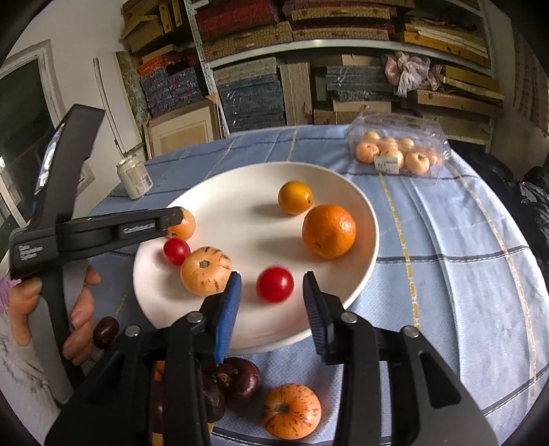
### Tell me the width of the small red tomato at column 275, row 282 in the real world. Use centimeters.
3.0cm

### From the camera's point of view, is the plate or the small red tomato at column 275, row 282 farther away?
the plate

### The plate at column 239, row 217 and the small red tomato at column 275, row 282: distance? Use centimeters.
12.9cm

